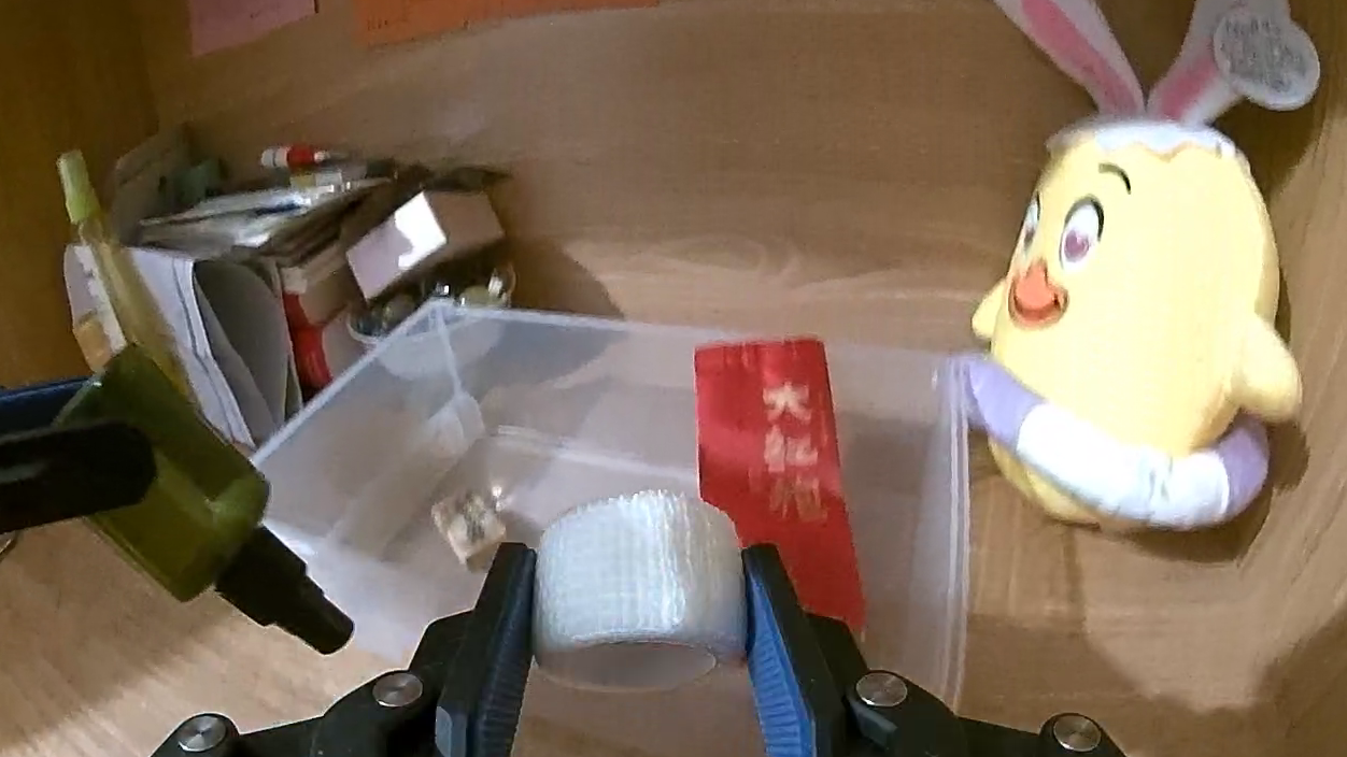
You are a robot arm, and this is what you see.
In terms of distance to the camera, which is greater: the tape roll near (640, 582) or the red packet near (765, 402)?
red packet
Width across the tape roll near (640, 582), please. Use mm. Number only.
34
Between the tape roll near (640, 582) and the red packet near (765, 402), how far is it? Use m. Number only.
0.17
